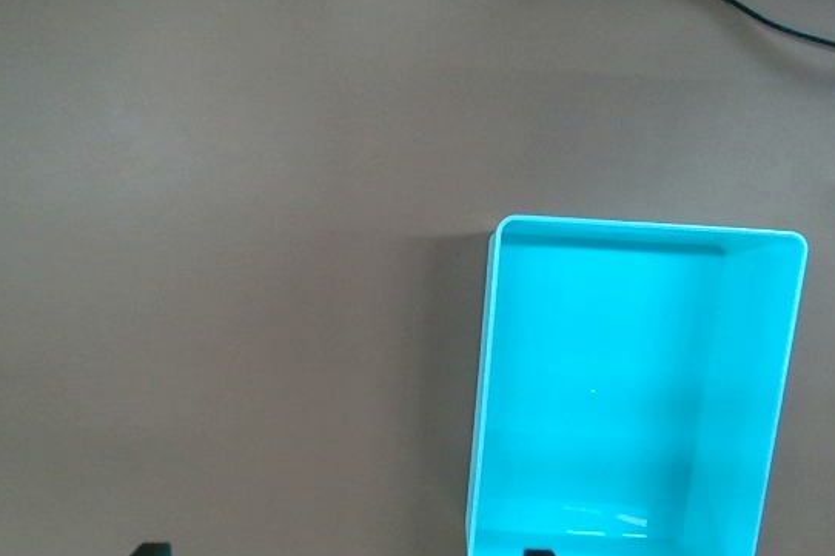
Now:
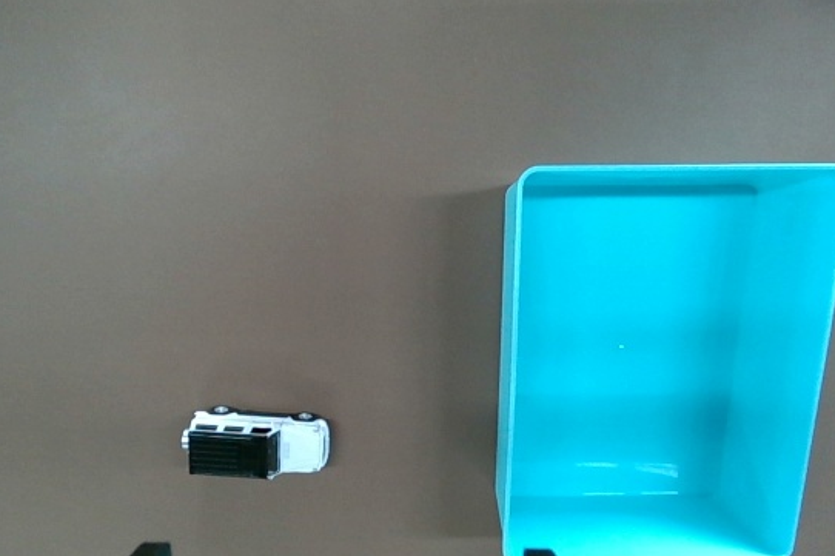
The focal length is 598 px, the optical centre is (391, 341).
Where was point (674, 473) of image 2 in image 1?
[638, 519]
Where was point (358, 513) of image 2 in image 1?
[330, 536]
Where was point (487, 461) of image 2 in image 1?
[458, 493]
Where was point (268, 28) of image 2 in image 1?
[279, 75]
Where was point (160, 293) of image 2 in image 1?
[158, 310]
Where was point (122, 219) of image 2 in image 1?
[129, 238]
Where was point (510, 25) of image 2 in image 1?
[501, 87]
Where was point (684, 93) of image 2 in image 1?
[659, 159]
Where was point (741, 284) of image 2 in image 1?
[708, 339]
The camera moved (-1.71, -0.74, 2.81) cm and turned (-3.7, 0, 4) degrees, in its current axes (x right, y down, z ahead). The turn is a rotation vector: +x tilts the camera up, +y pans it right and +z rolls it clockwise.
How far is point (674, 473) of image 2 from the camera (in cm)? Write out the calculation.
Match in image 1: (638, 519)
Lens distortion: small
Corrected for the turn = (638, 519) rotated by (3.7, 0, -4) degrees = (644, 460)
Shift in x = 644 - 674 = -30 px
Pixels from centre = 644 - 391 = 253 px
Depth = (focal length · move right - pixels from centre · move ahead) / shift = (598 · (-1.71) - 253 · 2.81) / (-30) = (-1022.58 - 710.93) / (-30) = -1733.51 / (-30) = 57.8 cm
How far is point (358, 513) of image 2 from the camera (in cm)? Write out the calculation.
Match in image 1: (330, 536)
Lens distortion: small
Corrected for the turn = (330, 536) rotated by (3.7, 0, -4) degrees = (343, 498)
Shift in x = 343 - 358 = -15 px
Pixels from centre = 343 - 391 = -48 px
Depth = (focal length · move right - pixels from centre · move ahead) / shift = (598 · (-1.71) - (-48) · 2.81) / (-15) = (-1022.58 - (-134.88)) / (-15) = -887.7 / (-15) = 59.2 cm
